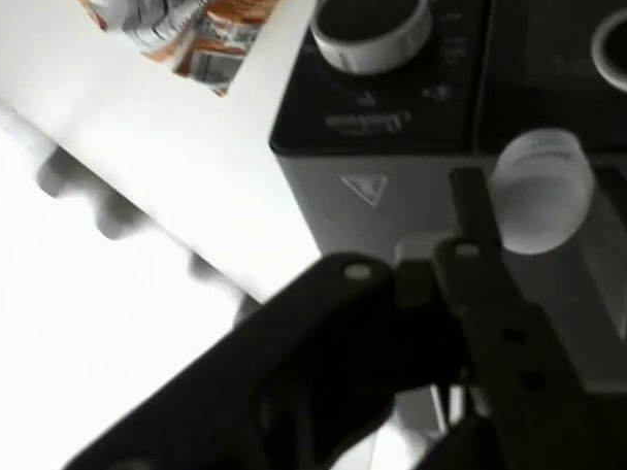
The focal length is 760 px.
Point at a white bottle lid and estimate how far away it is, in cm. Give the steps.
Pixel: (541, 180)
Edges: (528, 132), (557, 246)
Size in the image = √((557 - 528)² + (246 - 132)²) = 118 px
True size ≈ 2.6 cm
Distance from the camera = focal length × true size / size in the image = 760 × 2.6 / 118 = 16.7 cm
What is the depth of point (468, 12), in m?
0.276
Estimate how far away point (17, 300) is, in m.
0.645
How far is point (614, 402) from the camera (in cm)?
9.3
